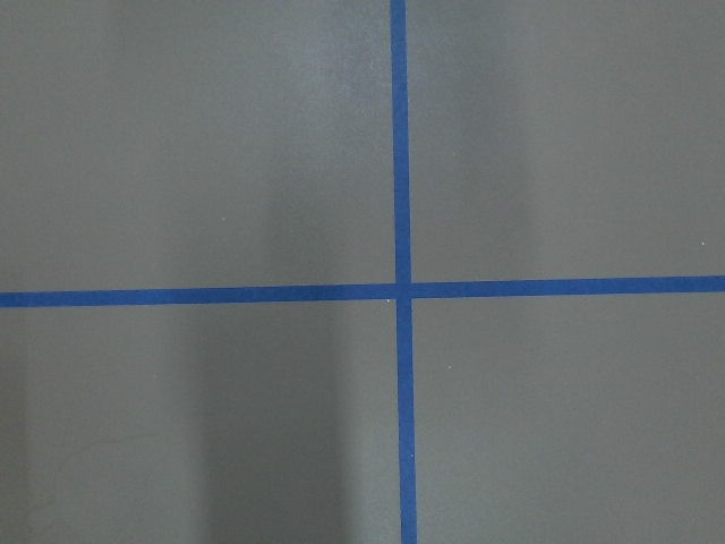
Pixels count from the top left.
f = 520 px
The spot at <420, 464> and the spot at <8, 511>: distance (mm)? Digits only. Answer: 271
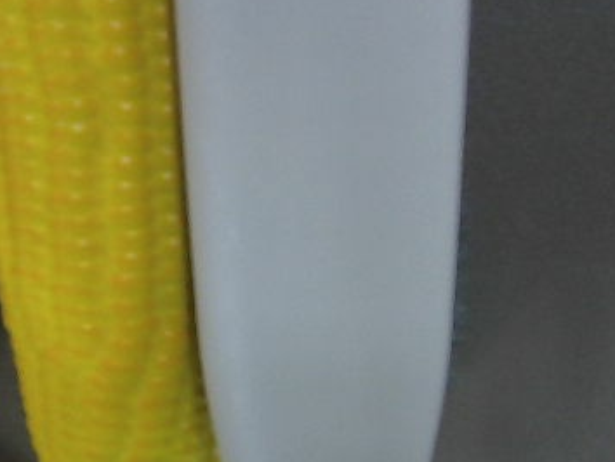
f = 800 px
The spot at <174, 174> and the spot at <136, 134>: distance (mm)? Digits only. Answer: 8
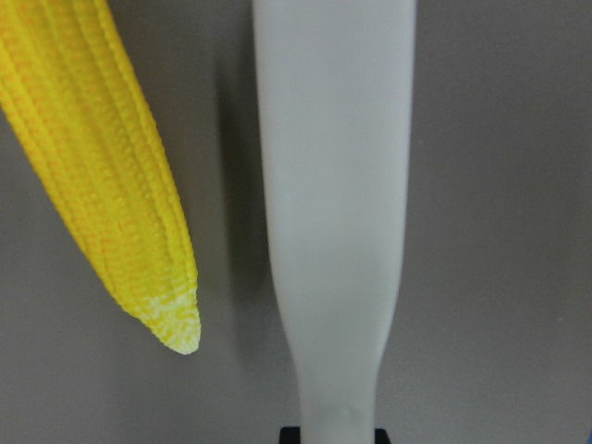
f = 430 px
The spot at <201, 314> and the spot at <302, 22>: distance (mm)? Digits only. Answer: 164
